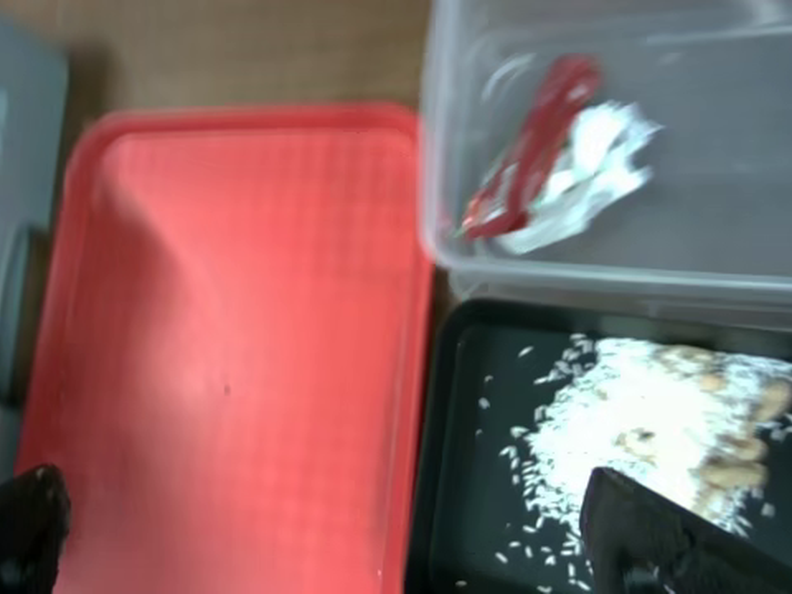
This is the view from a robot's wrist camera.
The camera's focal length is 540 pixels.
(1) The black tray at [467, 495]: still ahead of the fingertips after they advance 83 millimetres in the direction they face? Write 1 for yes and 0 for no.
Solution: 1
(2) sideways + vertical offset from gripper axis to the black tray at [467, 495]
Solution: right: 85 millimetres and down: 172 millimetres
